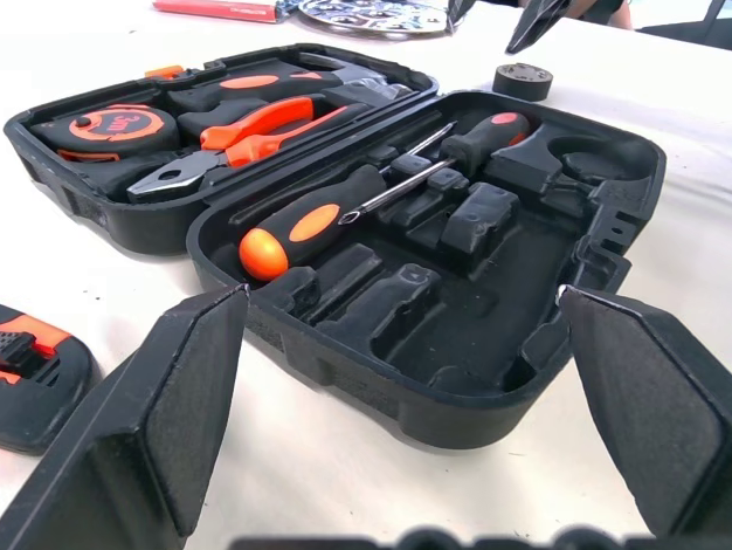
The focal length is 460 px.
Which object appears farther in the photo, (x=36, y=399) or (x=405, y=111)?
(x=405, y=111)

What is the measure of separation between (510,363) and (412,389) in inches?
2.30

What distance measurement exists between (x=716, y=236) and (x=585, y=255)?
0.12m

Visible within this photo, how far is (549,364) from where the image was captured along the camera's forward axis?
14.1 cm

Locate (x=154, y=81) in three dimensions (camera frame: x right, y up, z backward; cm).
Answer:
(-13.9, 12.7, -30.1)

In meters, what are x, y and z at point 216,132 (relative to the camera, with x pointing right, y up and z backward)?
(-0.081, 0.078, -0.251)

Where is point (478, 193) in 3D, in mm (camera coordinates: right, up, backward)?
(55, 40, -225)

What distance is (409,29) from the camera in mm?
541

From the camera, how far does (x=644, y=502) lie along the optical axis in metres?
0.07

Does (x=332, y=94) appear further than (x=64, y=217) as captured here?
Yes

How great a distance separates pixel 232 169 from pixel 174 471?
0.18m

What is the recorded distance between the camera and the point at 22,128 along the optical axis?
241 millimetres

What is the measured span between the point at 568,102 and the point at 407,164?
0.24 metres

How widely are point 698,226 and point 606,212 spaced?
9.0 centimetres

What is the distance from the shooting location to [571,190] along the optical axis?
253 millimetres

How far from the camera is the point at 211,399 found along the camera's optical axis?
7.8cm

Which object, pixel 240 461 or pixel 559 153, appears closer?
pixel 240 461

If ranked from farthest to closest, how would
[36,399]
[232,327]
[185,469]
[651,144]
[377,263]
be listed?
[651,144], [377,263], [36,399], [232,327], [185,469]

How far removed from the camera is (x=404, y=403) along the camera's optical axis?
134 mm

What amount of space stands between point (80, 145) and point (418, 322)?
0.19 m

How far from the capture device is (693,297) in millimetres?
211

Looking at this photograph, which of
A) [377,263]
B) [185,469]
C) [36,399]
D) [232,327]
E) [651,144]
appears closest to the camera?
[185,469]

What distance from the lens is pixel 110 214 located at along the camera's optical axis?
19.7 cm
